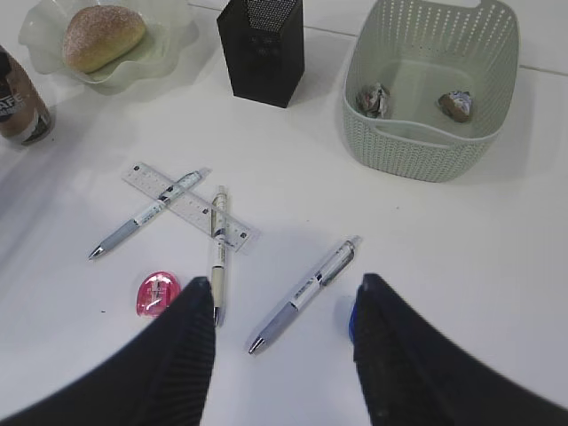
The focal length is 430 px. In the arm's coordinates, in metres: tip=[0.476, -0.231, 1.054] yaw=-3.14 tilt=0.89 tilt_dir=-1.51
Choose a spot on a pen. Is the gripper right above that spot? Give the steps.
Pen: pixel (334, 265)
Going straight down, the gripper lands at: (300, 373)
Gap right in the image ≈ 0.035 m
Gap up in the image ≈ 0.094 m
Image right, in the arm's axes = (cos(yaw), sin(yaw)) = (cos(-3.14), sin(-3.14)) = (-1.000, -0.002)
Image up, in the arm's axes = (-sin(yaw), cos(yaw)) = (0.002, -1.000)
Move = gap right × image right + gap up × image up = 0.035 × (-1.000, -0.002) + 0.094 × (0.002, -1.000) = (-0.035, -0.094) m
Target = tip + move = (0.476, -0.231) + (-0.035, -0.094) = (0.441, -0.325) m
Length of the move = √((-0.035)² + (-0.094)²) = 0.100 m
Lined up (within 0.02 m)? 0.100 ≥ 0.02, so no
